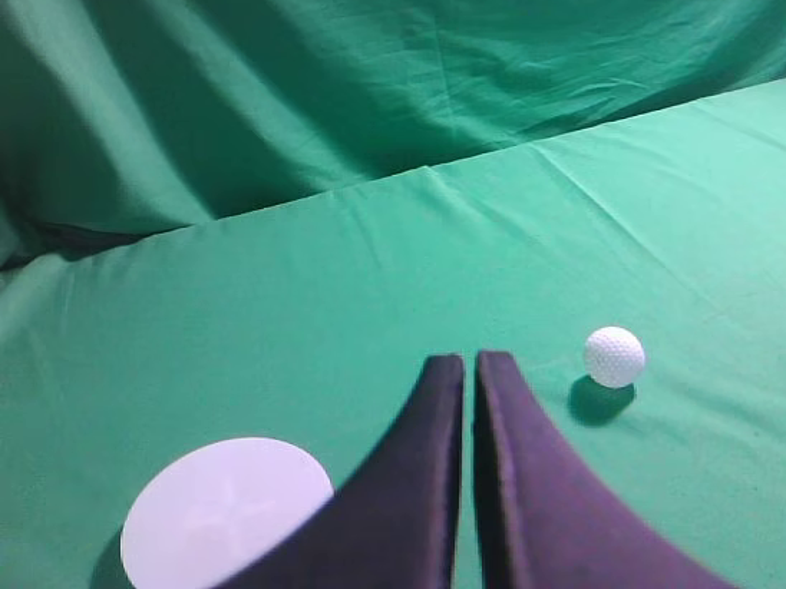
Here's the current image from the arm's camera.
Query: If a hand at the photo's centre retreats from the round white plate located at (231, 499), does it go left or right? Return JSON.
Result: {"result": "right"}
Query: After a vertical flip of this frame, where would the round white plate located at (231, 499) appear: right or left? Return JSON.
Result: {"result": "left"}
